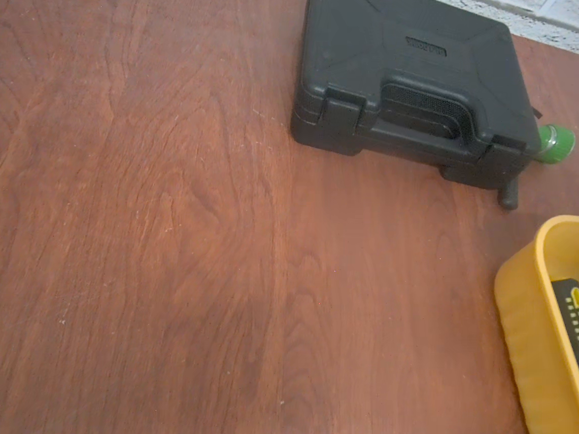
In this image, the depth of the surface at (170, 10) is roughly forty-one centimetres.
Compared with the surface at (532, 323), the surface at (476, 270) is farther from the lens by six centimetres.
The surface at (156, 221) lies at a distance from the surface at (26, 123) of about fourteen centimetres.
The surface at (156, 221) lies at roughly twenty-eight centimetres from the camera.
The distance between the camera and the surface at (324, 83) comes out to thirty centimetres.
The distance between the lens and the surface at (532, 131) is thirty-two centimetres.
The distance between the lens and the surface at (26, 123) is thirty centimetres.
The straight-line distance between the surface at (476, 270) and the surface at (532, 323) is seven centimetres.
